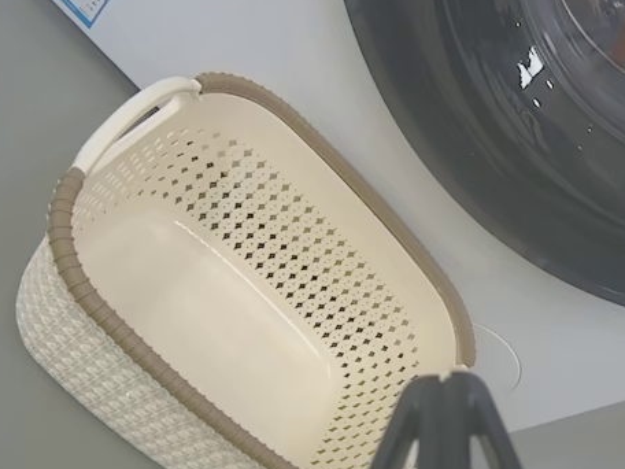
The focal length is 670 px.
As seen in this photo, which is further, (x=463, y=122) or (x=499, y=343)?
(x=499, y=343)

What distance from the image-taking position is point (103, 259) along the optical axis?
1.648 feet

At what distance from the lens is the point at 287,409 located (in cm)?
54.2

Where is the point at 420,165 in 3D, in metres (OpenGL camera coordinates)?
(0.077, 0.049, -0.481)

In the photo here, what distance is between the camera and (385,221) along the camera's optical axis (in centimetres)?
51.1

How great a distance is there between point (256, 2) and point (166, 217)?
17.6 centimetres

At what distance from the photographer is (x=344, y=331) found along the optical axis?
0.565m

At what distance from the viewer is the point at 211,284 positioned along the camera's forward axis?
549mm

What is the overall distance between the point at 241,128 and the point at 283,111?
32mm

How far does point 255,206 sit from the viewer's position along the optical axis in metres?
0.538

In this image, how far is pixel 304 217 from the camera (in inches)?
20.88

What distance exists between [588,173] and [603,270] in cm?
6.4

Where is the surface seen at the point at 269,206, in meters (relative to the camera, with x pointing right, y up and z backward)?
(-0.030, 0.020, -0.535)

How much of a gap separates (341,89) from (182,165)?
12.9 centimetres

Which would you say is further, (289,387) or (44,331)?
(289,387)

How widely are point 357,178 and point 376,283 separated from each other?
88 mm

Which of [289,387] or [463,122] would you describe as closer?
[463,122]

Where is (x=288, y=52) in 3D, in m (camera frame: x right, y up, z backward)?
(-0.014, 0.121, -0.472)

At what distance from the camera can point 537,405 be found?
57.1cm

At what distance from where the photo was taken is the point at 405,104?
411mm

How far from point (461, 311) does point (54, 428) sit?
11.04 inches
